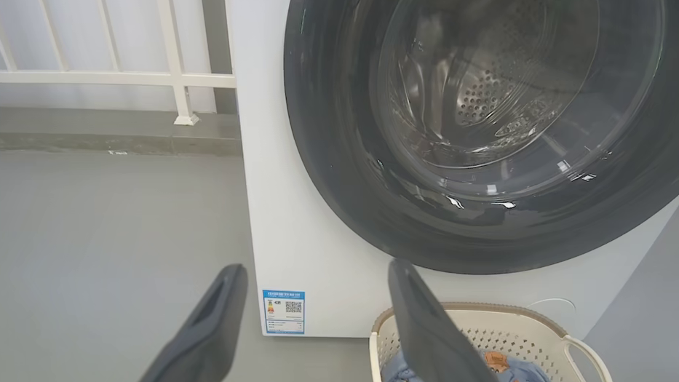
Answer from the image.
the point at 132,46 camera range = 1.06 m
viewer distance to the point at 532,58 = 0.43 m
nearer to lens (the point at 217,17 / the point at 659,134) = the point at 659,134
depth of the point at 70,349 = 0.55 m
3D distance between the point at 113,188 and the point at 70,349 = 0.52 m
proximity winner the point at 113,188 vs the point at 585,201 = the point at 585,201
